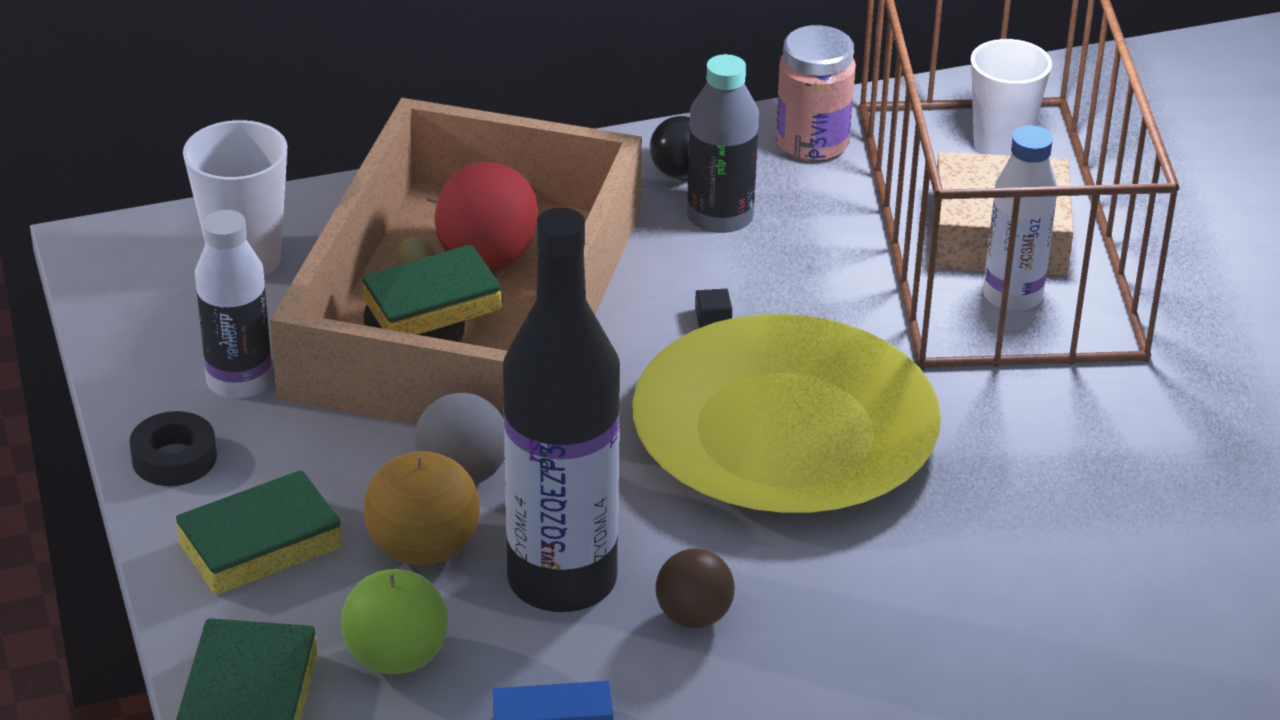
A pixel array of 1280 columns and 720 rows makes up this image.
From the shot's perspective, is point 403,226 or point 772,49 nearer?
point 403,226

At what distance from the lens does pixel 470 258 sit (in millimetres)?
2114

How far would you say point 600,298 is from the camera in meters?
2.152

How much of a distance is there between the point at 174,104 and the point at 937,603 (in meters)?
1.041

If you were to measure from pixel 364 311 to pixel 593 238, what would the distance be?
183 millimetres

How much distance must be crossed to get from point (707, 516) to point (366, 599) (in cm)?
27.9

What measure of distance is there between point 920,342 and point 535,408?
1.428 ft

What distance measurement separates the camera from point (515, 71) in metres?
2.712

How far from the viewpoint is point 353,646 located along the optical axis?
181.4 centimetres

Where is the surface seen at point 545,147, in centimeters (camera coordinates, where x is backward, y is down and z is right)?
(-221.5, -16.9, -7.5)

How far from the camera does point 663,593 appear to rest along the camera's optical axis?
73.00 inches

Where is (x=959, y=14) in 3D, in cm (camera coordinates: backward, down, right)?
(-284.1, -35.3, 32.7)

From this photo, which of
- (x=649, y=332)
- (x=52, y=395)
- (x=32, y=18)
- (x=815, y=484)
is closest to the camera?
(x=815, y=484)

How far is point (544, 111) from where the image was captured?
2.752 metres

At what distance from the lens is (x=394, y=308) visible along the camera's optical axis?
81.38 inches

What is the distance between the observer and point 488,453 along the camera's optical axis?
195.0 cm

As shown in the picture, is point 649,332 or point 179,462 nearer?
point 179,462
